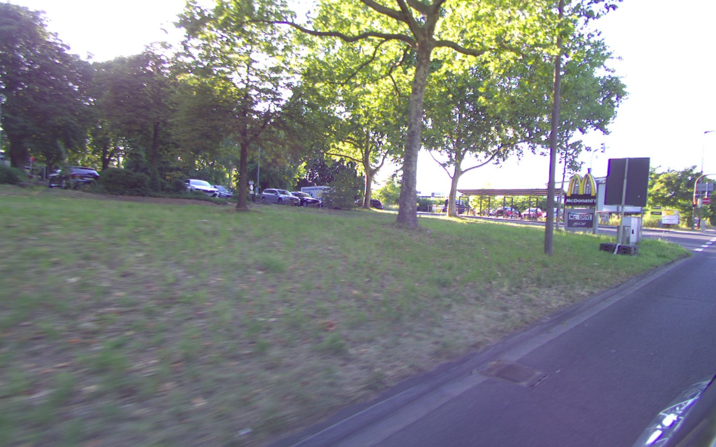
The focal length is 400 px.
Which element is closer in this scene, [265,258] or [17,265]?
[17,265]

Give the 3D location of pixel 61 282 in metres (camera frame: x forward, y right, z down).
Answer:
(4.22, -3.16, 0.60)

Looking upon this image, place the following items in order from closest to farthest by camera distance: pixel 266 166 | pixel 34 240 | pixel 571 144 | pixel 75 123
pixel 34 240
pixel 571 144
pixel 75 123
pixel 266 166

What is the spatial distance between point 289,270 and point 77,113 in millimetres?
38517

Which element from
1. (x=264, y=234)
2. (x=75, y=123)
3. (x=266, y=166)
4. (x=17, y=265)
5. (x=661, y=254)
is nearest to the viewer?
(x=17, y=265)

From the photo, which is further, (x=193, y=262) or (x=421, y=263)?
(x=421, y=263)

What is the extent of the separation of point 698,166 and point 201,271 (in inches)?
2110

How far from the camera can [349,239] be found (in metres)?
8.52

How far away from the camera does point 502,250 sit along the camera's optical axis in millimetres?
10319

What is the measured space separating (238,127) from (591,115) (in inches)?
650

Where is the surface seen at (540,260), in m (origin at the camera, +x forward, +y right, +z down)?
(9.76, 4.41, 0.86)

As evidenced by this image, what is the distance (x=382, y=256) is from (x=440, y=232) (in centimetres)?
425

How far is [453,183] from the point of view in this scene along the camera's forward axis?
108ft

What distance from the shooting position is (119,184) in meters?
23.1

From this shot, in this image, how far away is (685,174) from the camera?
141 feet

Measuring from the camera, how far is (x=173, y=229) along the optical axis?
22.0 ft

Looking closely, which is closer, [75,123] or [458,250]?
[458,250]

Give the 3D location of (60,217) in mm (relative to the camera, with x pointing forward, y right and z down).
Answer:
(6285, -4735, -94)

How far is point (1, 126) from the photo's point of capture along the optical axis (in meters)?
33.9

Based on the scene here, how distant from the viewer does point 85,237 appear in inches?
220

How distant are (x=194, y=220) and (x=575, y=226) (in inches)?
840

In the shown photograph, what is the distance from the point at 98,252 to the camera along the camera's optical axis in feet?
16.9

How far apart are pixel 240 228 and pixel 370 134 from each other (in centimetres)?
2798
